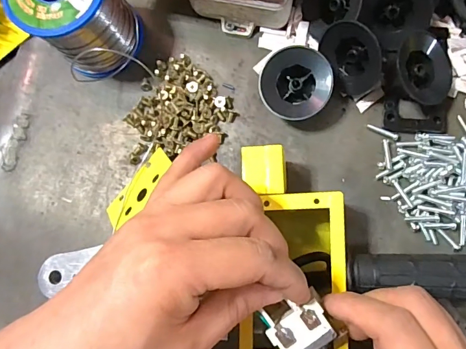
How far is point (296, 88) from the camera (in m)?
0.26
